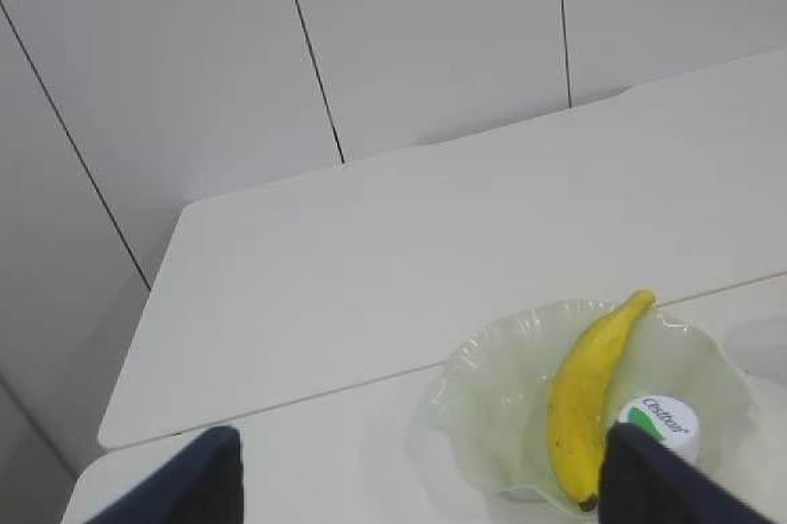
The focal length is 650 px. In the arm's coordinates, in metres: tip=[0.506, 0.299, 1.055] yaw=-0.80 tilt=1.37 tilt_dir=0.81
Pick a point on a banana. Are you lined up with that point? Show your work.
Banana: pixel (580, 383)
Spot straight below the gripper: below the picture
Error right in the picture ≈ 0.084 m
Error up in the picture ≈ 0.292 m
Picture right, in the arm's axes = (cos(yaw), sin(yaw)) = (cos(-0.80), sin(-0.80)) = (0.697, -0.717)
Picture up, in the arm's axes = (-sin(yaw), cos(yaw)) = (0.717, 0.697)
Move = error right × picture right + error up × picture up = 0.084 × (0.697, -0.717) + 0.292 × (0.717, 0.697) = (0.268, 0.143) m
Target = tip + move = (0.506, 0.299) + (0.268, 0.143) = (0.774, 0.442) m
Length of the move = √(0.268² + 0.143²) = 0.304 m
Lined up (within 0.02 m)? 0.304 ≥ 0.02, so no
